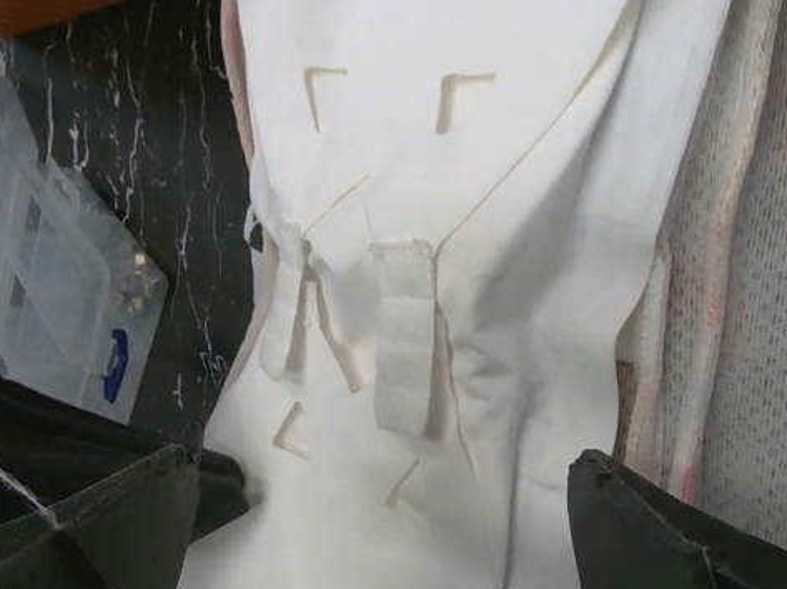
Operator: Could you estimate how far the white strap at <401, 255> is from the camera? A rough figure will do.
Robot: 171 mm
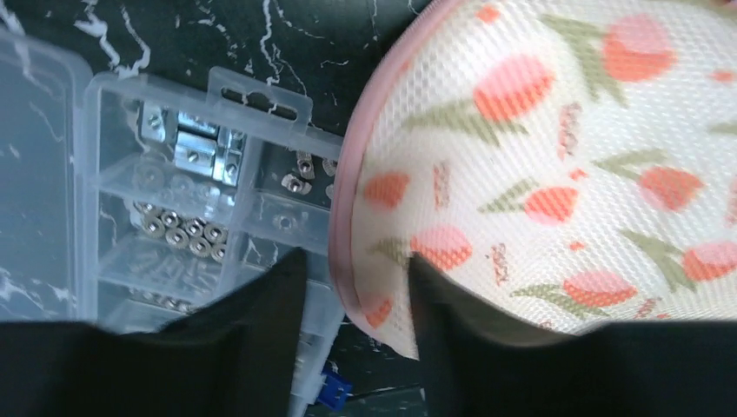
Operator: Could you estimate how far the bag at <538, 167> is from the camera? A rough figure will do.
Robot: 149 mm
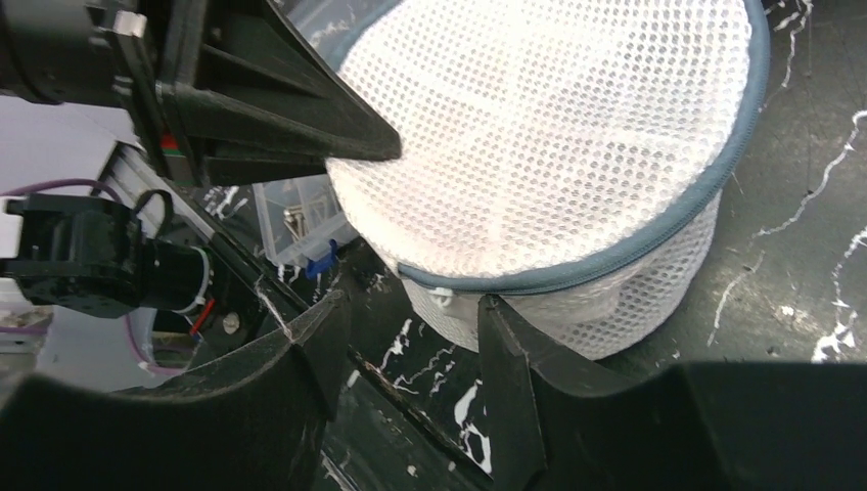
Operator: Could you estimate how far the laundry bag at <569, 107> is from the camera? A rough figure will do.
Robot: 167 mm
